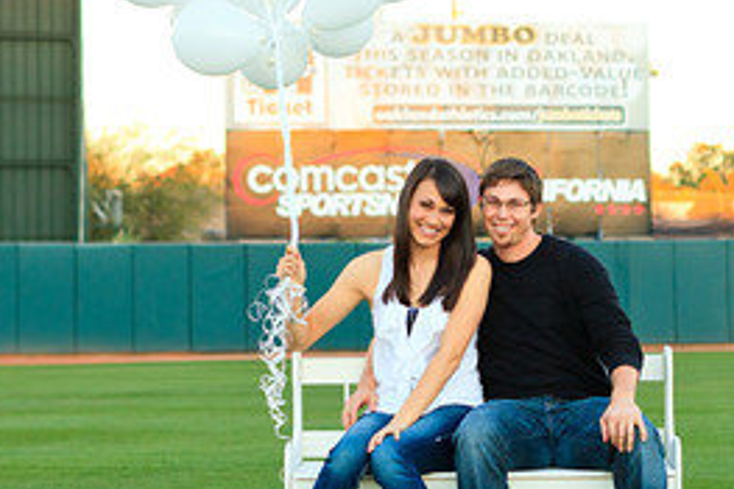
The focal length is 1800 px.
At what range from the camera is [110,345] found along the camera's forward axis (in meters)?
24.9

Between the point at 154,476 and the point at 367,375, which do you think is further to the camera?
the point at 154,476

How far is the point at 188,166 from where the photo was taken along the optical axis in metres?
55.8

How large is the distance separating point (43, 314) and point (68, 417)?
10744mm

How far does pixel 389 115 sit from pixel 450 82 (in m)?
1.10

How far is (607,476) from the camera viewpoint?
5.68 metres

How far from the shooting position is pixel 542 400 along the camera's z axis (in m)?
5.84

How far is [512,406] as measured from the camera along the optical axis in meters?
5.77

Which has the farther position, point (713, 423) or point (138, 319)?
point (138, 319)

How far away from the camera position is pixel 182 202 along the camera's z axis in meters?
55.4

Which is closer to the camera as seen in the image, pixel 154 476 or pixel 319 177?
pixel 154 476

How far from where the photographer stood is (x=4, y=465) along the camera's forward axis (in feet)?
34.7

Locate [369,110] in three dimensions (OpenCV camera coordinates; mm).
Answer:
(45, -2039, 27403)

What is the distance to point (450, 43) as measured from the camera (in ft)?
90.9

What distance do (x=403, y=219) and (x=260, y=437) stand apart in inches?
259

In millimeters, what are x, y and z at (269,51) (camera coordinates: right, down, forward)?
(-511, -1010, 9461)

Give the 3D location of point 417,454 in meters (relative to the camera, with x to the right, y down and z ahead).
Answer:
(0.16, 0.66, 5.68)

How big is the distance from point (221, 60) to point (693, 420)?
563cm

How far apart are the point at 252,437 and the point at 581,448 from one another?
262 inches

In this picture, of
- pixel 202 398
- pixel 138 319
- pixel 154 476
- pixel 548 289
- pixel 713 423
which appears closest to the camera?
pixel 548 289

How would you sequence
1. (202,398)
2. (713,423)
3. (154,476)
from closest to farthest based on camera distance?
(154,476), (713,423), (202,398)

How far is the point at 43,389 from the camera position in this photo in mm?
17880

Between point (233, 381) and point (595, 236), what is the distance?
10.3 m
